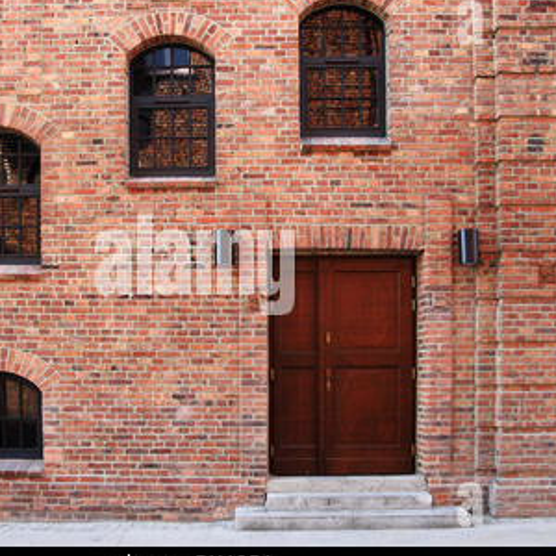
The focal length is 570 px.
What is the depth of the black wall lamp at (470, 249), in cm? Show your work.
Edge pixels: (468, 228), (469, 265)
Physical size ~ 40.1 cm
Size in pixels = sqrt((469 - 468)**2 + (265 - 228)**2) = 37 px
Depth = focal length * physical size / size in pixels = 570 * 40.1 / 37 = 617.8 cm
